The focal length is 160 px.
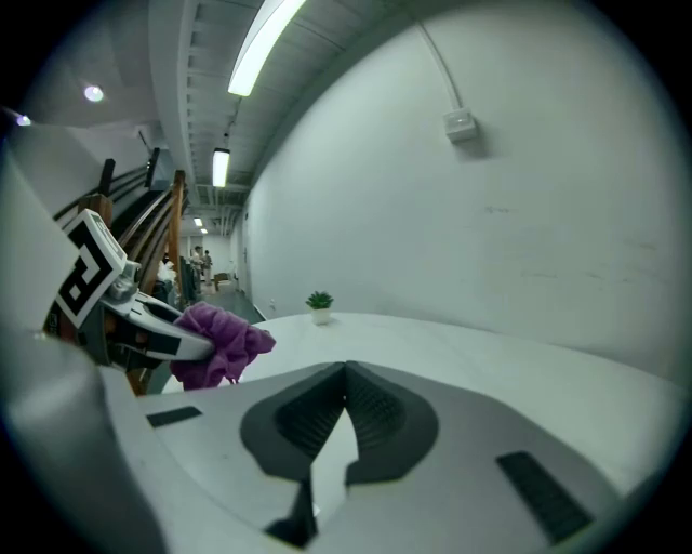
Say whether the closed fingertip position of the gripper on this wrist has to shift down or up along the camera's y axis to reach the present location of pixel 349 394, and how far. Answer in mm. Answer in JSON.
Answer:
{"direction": "down", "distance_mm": 22}

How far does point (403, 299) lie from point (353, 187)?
20.64 inches

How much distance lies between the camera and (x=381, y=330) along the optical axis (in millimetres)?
401

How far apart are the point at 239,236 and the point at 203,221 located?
3.900 ft

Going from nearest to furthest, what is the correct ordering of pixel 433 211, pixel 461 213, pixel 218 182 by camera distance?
pixel 461 213 → pixel 433 211 → pixel 218 182

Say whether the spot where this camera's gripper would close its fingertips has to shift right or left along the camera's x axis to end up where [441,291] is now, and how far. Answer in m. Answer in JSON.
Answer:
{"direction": "right", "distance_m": 0.288}

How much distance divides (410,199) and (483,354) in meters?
0.479

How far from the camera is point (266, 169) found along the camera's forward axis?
5.927 ft

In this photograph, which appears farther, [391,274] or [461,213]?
[391,274]

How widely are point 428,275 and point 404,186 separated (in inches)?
12.13

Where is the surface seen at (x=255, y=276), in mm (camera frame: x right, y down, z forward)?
(-1395, -39, 2339)

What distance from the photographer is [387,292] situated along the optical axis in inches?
23.13

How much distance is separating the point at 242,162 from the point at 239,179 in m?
0.661

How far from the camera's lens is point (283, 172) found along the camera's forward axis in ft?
4.301

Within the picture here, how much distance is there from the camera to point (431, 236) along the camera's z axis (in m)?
0.450

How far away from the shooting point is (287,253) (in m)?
1.289

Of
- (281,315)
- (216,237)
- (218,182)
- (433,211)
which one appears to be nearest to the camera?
(433,211)

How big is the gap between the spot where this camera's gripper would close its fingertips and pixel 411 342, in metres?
0.288

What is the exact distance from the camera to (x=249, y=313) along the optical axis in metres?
2.476

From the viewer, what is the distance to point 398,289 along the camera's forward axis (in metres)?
0.552

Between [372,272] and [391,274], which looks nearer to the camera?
[391,274]

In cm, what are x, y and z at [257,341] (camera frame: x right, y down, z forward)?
(-10.6, 7.5, 17.6)

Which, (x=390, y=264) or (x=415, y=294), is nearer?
(x=415, y=294)

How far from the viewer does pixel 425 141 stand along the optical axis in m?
0.410

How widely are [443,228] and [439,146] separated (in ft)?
0.873

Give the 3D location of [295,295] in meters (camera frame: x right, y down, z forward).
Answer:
(-0.381, 0.129, 1.204)

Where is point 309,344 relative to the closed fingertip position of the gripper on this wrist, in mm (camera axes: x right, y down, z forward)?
(-71, 87, 225)
